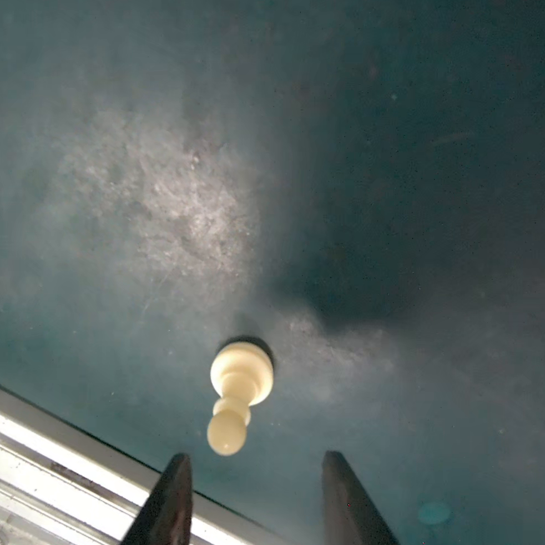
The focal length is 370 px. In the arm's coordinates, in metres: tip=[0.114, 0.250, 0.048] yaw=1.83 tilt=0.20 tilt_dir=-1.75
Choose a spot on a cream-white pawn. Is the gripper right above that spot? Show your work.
Cream-white pawn: at (240, 374)
Where the gripper would land: (263, 399)
Offset right in the image ≈ -0.009 m
Offset up in the image ≈ 0.005 m
Image right, in the arm's axes = (cos(yaw), sin(yaw)) = (cos(1.83), sin(1.83)) = (-0.256, 0.967)
Image up, in the arm's axes = (-sin(yaw), cos(yaw)) = (-0.967, -0.256)
Move = offset right × image right + offset up × image up = -0.009 × (-0.256, 0.967) + 0.005 × (-0.967, -0.256) = (-0.003, -0.010) m
New position = tip + move = (0.114, 0.250) + (-0.003, -0.010) = (0.111, 0.240) m
Distance to move = √((-0.003)² + (-0.010)²) = 0.010 m
Lined up (within 0.02 m)? 0.010 < 0.02, so yes
